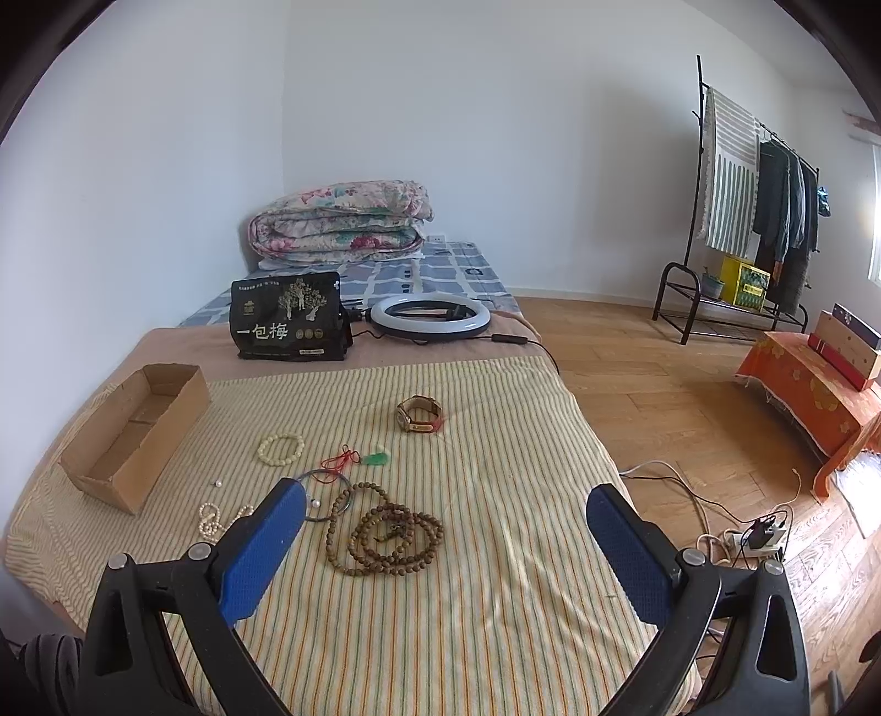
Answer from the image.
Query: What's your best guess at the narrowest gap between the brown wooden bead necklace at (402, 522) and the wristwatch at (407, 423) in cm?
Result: 10.7
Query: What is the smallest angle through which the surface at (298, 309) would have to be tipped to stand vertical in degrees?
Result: 19
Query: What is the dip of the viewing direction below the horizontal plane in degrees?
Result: 29
